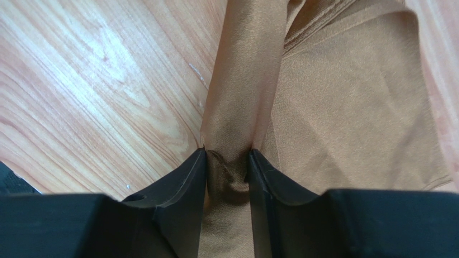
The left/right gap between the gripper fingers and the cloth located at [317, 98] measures 3 in to the right.
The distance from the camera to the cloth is 7 in.
